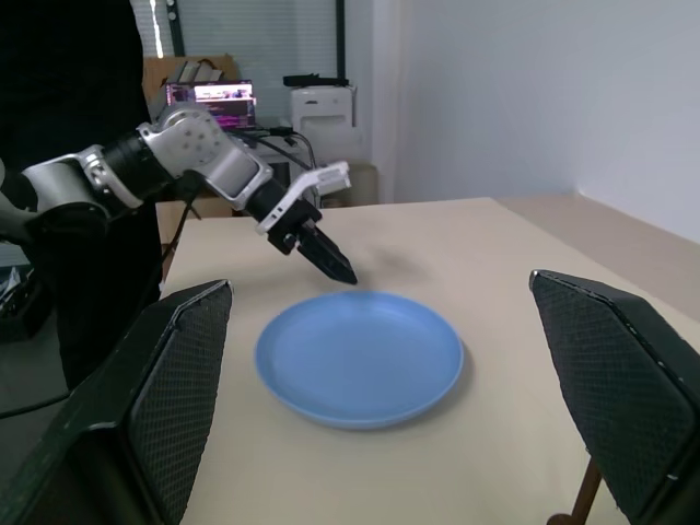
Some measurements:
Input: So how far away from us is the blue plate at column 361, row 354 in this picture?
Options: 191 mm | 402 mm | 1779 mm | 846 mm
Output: 402 mm
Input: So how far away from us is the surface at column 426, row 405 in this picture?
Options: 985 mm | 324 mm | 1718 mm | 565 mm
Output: 324 mm
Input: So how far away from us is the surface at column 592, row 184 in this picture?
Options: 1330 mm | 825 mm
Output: 825 mm
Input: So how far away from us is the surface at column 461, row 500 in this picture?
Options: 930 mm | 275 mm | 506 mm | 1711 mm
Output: 275 mm
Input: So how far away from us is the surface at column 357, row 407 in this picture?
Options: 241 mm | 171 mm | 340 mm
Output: 340 mm
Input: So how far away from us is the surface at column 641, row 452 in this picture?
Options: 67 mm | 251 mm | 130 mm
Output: 67 mm
